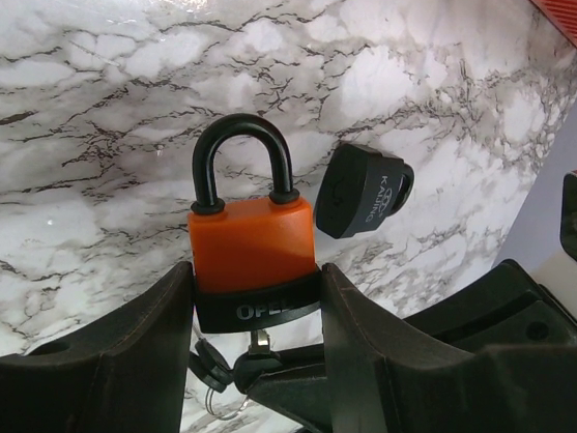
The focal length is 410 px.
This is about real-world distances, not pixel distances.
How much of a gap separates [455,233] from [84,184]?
383 millimetres

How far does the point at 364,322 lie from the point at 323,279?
39mm

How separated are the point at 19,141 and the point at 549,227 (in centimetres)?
62.3

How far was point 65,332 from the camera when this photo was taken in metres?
0.184

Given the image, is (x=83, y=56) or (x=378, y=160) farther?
(x=378, y=160)

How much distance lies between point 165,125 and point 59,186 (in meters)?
0.049

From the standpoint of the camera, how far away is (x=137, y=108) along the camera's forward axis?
0.526 ft

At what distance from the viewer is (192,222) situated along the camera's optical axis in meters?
0.126

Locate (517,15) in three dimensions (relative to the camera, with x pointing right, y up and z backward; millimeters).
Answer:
(178, 156, -319)

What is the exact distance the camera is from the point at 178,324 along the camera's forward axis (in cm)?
11.2

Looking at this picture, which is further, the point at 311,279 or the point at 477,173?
the point at 477,173

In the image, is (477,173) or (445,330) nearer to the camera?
(445,330)

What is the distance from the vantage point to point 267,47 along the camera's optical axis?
18.7cm

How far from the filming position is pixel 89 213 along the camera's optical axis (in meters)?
0.166

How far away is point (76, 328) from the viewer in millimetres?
186

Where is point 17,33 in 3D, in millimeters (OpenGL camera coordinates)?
(-86, 58, -125)

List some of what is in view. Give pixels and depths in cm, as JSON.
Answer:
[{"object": "orange padlock", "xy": [251, 242], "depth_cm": 13.1}]

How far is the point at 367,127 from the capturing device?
0.261 meters
